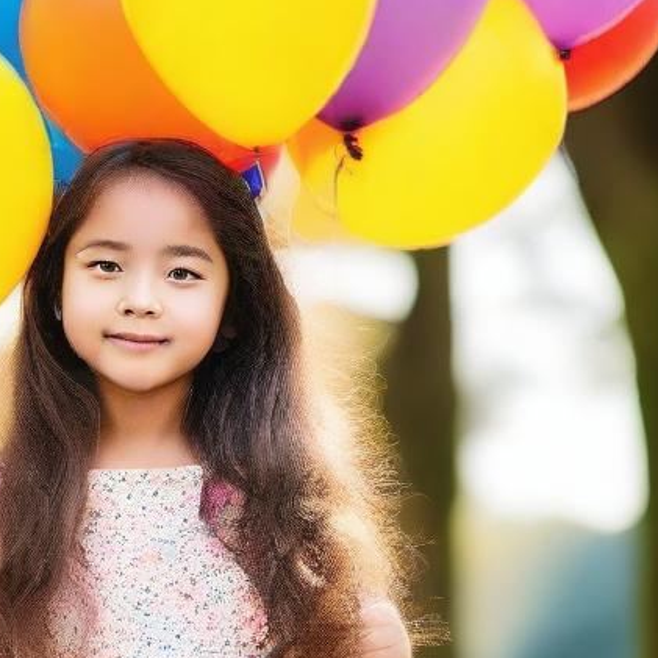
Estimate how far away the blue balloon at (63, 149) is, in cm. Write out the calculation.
Edges: (46, 115), (59, 192)
True size ≈ 11.7 cm
Apparent size = √((59 - 46)² + (192 - 115)²) = 78 px
Focal length ≈ 2230 px
Depth = focal length · true size / apparent size = 2230 · 11.7 / 78 = 334.5 cm
